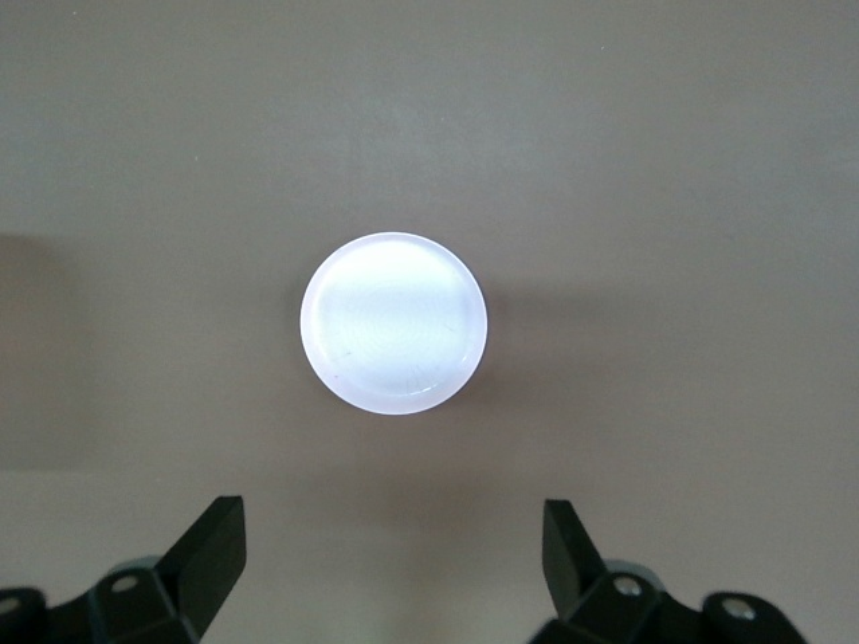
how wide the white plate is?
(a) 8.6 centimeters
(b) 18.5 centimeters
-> b
